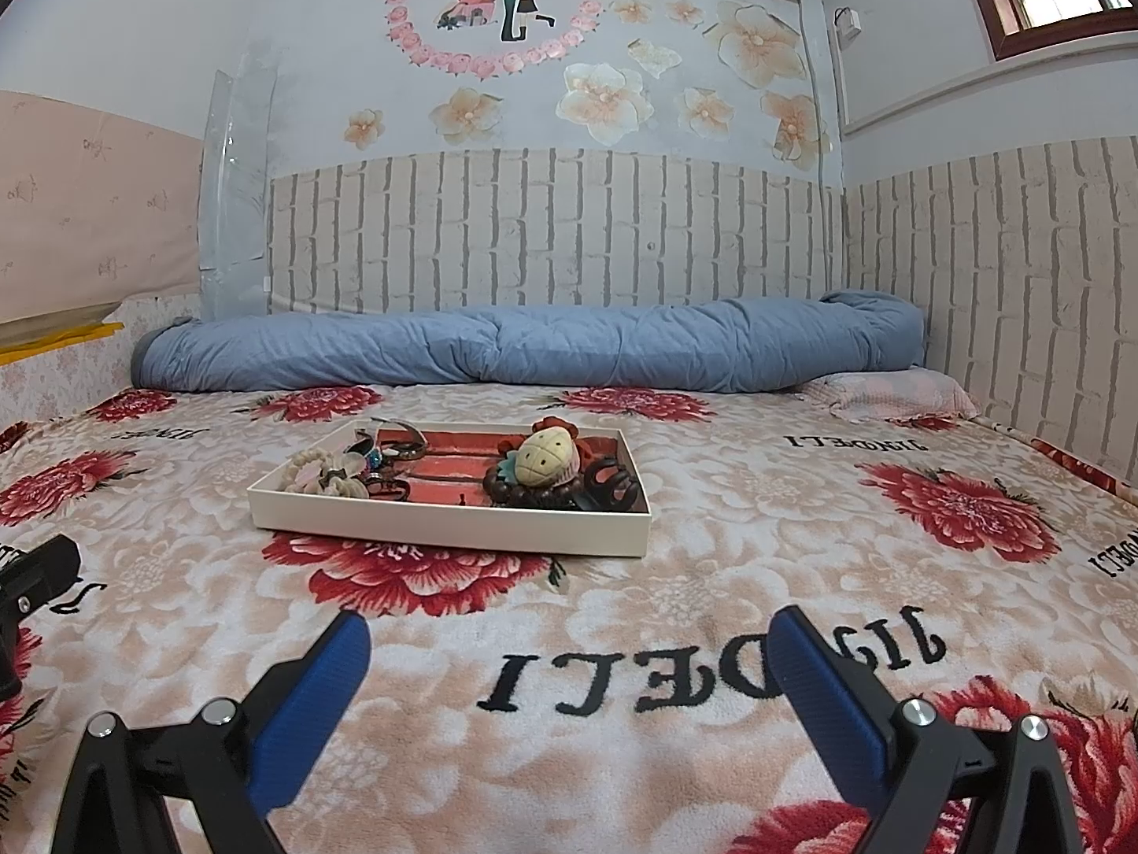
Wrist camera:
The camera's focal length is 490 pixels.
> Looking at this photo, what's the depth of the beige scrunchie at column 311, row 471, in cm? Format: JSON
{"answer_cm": 45.6}
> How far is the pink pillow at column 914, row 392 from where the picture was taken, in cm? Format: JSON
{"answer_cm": 82.2}
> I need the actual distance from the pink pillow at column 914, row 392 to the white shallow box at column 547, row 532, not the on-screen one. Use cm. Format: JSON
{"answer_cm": 90.5}
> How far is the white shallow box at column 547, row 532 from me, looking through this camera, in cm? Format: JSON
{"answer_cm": 34.8}
